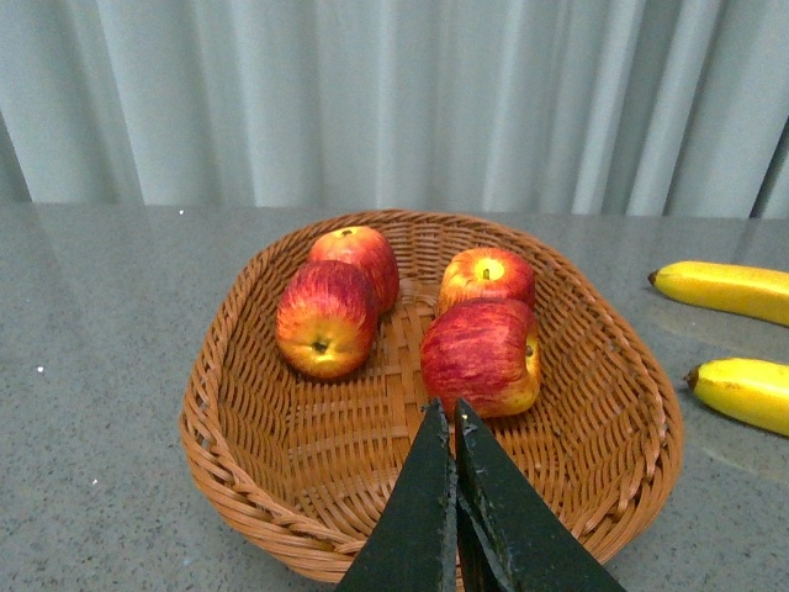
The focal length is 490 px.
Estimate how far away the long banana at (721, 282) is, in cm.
42.5
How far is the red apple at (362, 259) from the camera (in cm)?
36.5
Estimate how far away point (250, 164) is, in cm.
63.5
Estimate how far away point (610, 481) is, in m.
0.216
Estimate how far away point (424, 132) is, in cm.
62.0
